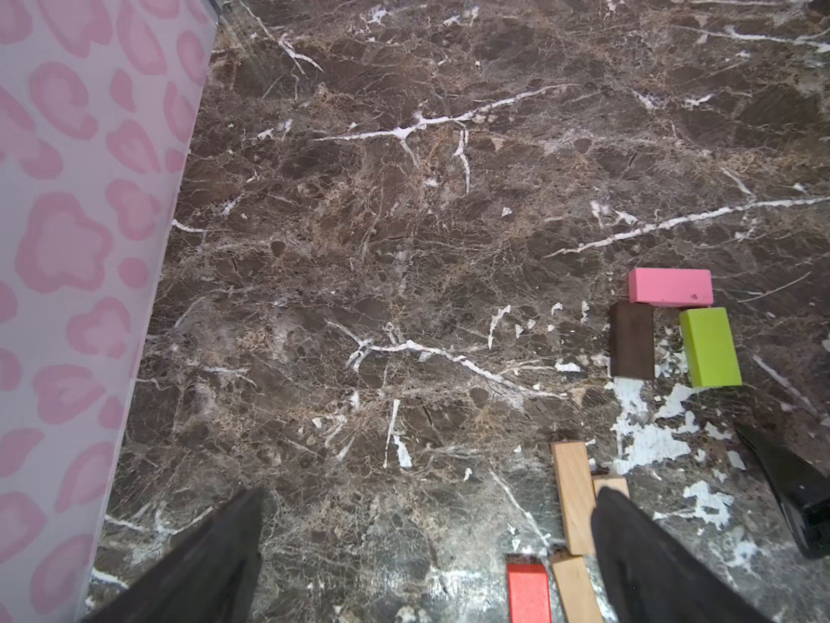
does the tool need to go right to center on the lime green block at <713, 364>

yes

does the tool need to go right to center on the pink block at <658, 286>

yes

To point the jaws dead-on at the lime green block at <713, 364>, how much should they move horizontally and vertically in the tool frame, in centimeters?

It's 23.1 centimeters to the right and 7.5 centimeters down.

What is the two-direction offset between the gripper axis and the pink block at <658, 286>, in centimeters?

The sideways and vertical offset from the gripper's axis to the pink block at <658, 286> is 19.9 centimeters to the right and 3.0 centimeters down.

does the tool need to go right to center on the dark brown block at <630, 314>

yes

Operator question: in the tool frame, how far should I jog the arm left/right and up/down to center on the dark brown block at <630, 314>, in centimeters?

The alignment correction needed for the dark brown block at <630, 314> in gripper coordinates is 17.3 centimeters to the right and 4.9 centimeters down.

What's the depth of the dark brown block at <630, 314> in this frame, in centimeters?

It's about 29.7 centimeters away.

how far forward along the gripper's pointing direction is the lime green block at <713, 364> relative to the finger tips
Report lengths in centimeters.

Close to 16.9 centimeters.

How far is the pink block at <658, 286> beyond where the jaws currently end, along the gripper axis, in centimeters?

Still 21.3 centimeters.

